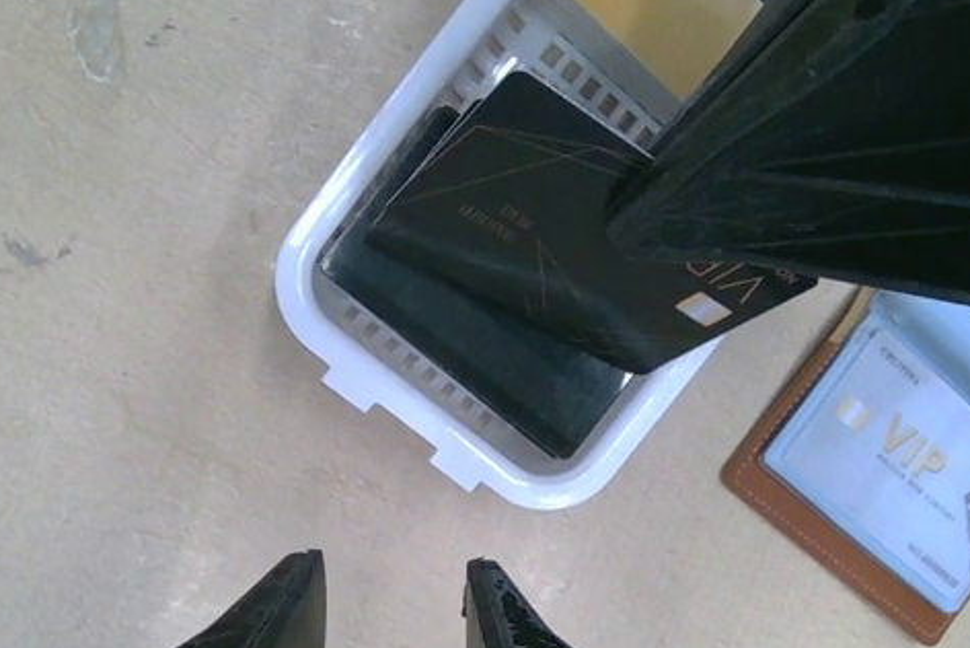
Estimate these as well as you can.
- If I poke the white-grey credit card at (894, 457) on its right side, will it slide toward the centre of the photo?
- yes
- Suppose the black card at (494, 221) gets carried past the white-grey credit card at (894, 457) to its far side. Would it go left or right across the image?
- right
